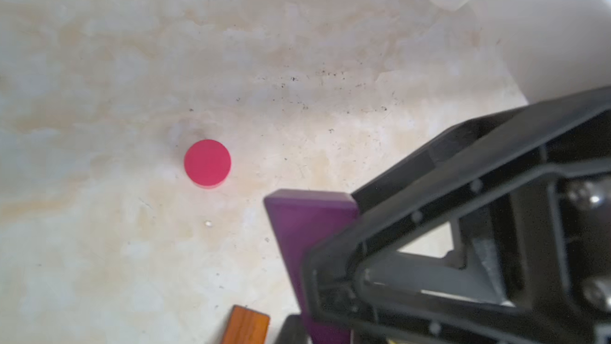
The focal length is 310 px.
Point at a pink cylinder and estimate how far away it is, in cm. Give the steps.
Location: (206, 163)
Opposite edges: (191, 146), (224, 180)
Apparent size = √((224 - 191)² + (180 - 146)²) = 47 px
Real size ≈ 3.1 cm
Depth = focal length × real size / apparent size = 310 × 3.1 / 47 = 20.4 cm
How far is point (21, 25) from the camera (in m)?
0.207
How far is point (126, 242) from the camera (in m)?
0.209
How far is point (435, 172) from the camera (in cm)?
7.5
